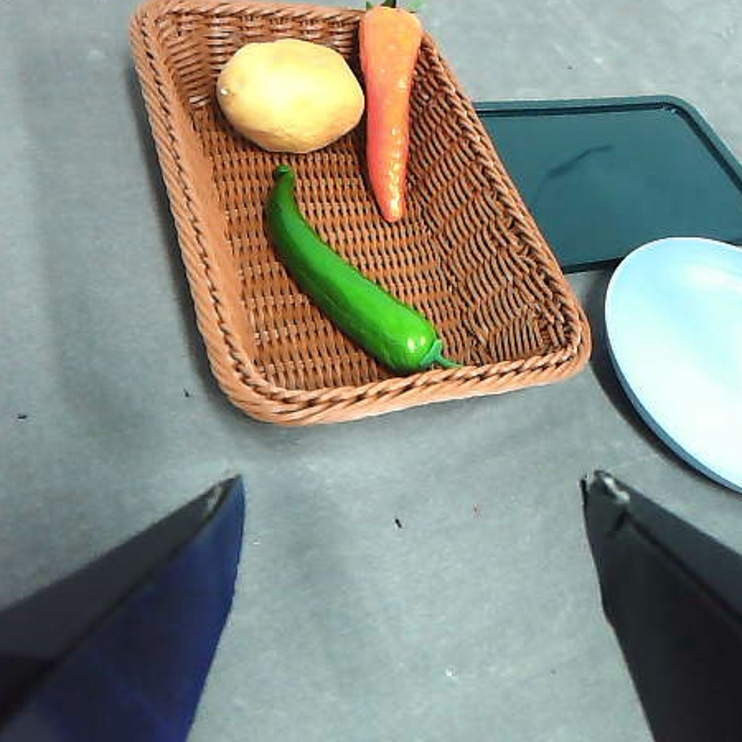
For 'the gripper does not have the potato on its ___ side' to be inaccurate in the camera view, which word goes in the blank, right or left?
=> left
Is the statement 'the potato is to the left of the gripper, as the camera sees it' false or true?
=> true
If the robot turned its wrist camera as little as possible so that the basket seen at (208, 264) ended up dead centre, would it turn right or left?
=> left
